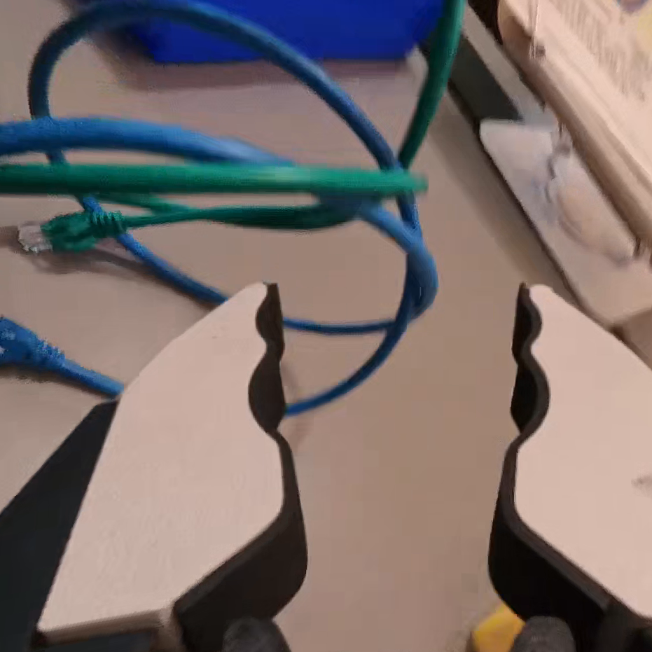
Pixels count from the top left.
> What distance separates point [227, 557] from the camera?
0.070 metres.
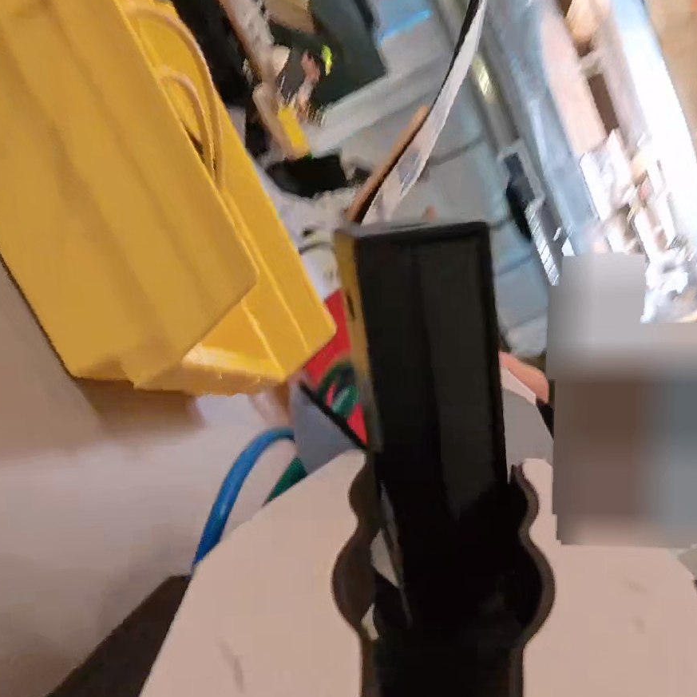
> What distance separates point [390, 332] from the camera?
0.121 metres.
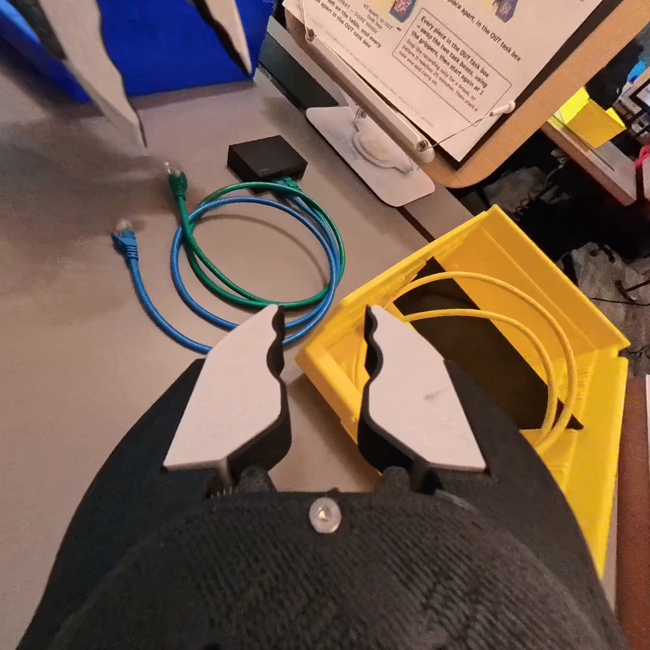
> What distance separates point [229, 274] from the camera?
0.263 metres.
